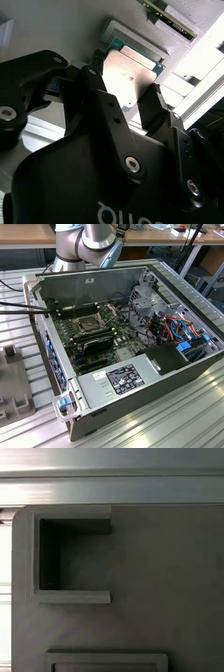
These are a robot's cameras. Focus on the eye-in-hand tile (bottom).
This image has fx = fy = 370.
Question: does the camera sit more than 15in from point (148, 621)
Answer: No.

Question: Checking: how far is the grey holder plate @ (213, 643) from point (69, 616)?
Answer: 2.8in.

Question: What's the depth of the grey holder plate @ (213, 643) in this frame?
Answer: 7.2in.

Question: is the camera less than 14in away from point (173, 546)
Answer: Yes.

